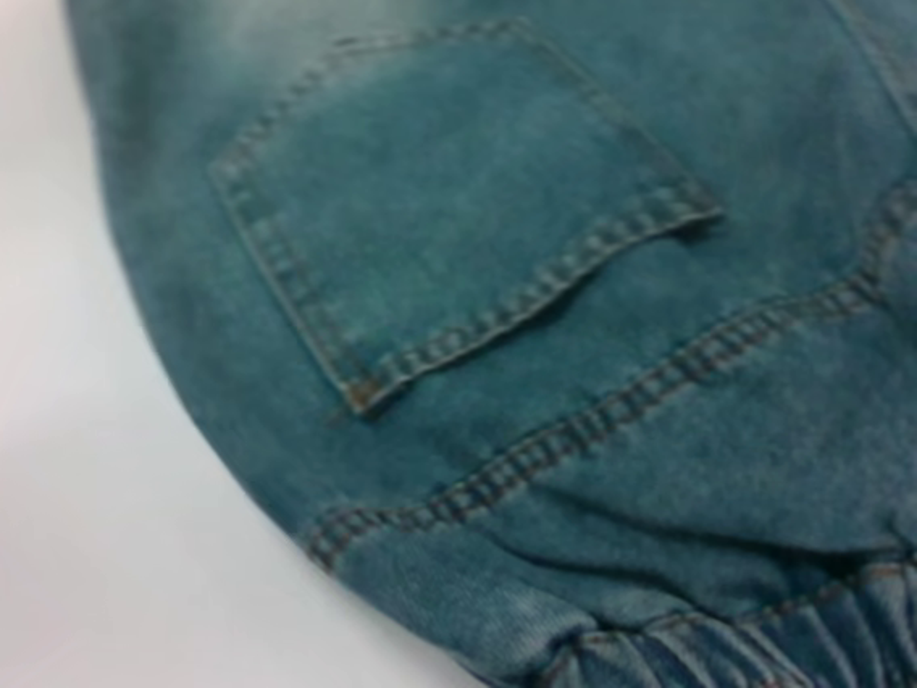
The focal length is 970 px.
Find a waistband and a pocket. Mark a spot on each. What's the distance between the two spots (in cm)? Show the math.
Waistband: pixel (756, 648), depth ≈ 21.8 cm
Pocket: pixel (449, 204), depth ≈ 30.8 cm
Offset across the image ≈ 12.5 cm
Depth offset = 30.8 - 21.8 = 9.0 cm
Straight-line distance = √(offset across the image² + depth offset²) = √(12.5² + 9.0²) = 15.4 cm
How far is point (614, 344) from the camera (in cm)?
26.2
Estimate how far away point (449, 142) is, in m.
0.328
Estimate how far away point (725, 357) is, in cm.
25.3
